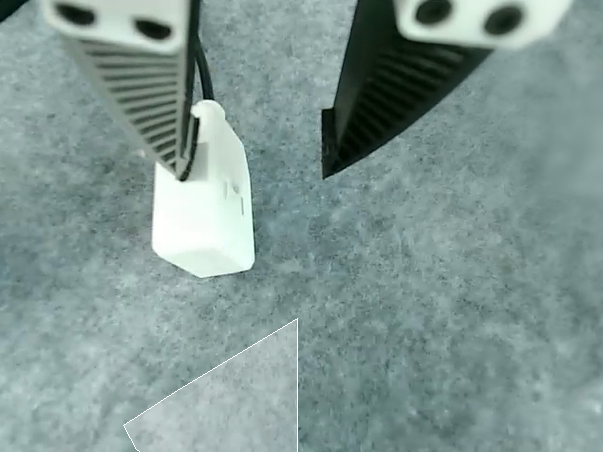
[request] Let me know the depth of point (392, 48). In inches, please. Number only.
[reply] 3.3
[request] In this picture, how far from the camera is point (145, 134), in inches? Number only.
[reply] 4.0
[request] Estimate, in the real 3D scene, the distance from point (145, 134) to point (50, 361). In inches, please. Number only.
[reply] 2.9
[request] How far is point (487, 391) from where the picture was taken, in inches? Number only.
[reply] 4.9
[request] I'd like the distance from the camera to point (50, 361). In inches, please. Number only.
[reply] 4.9
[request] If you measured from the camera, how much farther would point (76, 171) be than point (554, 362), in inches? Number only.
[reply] 0.9
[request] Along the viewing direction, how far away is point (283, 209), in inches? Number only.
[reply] 5.8
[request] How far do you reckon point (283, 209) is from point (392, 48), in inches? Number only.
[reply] 2.9
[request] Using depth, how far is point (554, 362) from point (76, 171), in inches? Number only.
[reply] 6.6
